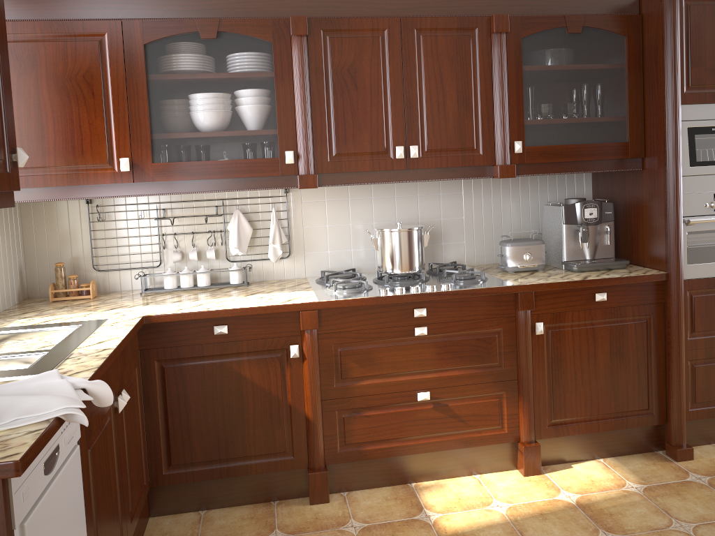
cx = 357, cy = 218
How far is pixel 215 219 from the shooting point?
2933 mm

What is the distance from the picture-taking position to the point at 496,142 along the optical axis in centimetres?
264

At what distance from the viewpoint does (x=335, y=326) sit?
2.47 meters

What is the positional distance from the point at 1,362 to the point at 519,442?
1987 mm

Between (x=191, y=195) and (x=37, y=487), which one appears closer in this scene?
(x=37, y=487)

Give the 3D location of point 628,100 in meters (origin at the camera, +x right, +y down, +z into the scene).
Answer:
(1.20, -0.53, 2.73)

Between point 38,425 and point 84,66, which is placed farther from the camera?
point 84,66

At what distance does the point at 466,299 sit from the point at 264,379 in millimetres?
879

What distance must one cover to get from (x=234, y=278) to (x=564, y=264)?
1516mm

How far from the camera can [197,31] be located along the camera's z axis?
243 centimetres

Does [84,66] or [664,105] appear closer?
[84,66]

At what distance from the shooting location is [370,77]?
8.36 ft

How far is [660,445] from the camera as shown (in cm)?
275

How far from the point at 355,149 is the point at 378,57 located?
0.39 m

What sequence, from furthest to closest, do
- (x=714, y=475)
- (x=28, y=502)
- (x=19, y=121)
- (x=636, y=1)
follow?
(x=636, y=1) > (x=714, y=475) > (x=19, y=121) > (x=28, y=502)

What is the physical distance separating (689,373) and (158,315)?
2.28 m

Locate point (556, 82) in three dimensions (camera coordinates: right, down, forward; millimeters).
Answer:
(867, -591, 2683)

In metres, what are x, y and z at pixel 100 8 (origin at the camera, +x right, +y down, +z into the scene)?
(-0.99, -0.81, 2.38)

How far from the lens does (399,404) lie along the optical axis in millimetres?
2532

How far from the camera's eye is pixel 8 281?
262 cm

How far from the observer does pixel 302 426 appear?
2468 mm

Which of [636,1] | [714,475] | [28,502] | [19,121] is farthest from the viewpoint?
[636,1]

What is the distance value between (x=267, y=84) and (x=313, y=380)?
1.19 m
